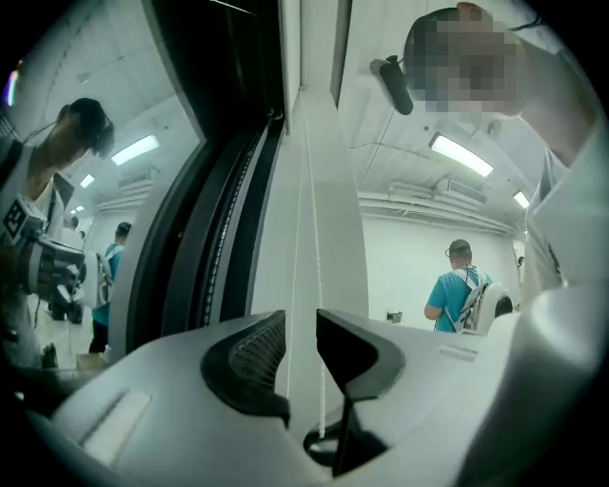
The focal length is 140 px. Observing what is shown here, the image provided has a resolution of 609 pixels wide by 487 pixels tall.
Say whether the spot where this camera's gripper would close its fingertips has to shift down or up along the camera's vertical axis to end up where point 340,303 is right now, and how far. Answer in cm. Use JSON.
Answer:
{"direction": "down", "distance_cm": 6.4}

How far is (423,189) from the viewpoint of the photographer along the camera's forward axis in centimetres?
182.2

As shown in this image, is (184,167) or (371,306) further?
(371,306)

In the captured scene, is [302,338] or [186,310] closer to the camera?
[186,310]

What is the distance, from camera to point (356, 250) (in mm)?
293

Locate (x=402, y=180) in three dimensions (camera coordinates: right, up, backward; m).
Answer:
(1.522, 0.938, -1.818)

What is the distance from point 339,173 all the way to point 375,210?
2.073 metres

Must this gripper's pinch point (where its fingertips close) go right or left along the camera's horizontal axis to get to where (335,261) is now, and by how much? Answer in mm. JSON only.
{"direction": "right", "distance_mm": 59}

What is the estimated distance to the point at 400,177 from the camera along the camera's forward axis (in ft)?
5.852

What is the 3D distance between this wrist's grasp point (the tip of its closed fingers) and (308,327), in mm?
168

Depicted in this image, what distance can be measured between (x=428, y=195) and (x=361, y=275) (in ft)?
8.329

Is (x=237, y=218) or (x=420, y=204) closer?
(x=237, y=218)

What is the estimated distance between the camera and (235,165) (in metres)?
0.275

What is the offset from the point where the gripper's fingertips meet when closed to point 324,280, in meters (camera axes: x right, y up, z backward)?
(0.034, -0.021, -0.163)

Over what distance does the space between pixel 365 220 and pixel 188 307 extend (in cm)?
236.8

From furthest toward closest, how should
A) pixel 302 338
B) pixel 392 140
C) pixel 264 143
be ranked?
pixel 392 140 > pixel 264 143 > pixel 302 338

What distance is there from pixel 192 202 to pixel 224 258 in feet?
0.469

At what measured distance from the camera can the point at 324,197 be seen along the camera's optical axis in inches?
13.68

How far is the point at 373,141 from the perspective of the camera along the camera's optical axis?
1.368 metres

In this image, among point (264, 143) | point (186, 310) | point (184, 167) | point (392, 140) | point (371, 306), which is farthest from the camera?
point (371, 306)

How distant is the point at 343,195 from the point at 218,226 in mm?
292

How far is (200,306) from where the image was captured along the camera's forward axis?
0.584 ft

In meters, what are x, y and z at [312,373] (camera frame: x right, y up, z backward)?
(0.018, -0.241, -0.208)

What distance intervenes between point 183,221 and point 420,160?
2.403 meters

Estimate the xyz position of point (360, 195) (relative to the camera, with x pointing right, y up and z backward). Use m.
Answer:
(0.750, 0.608, -1.747)

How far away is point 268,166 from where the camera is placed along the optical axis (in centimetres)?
33.9

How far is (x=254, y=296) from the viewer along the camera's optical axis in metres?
0.261
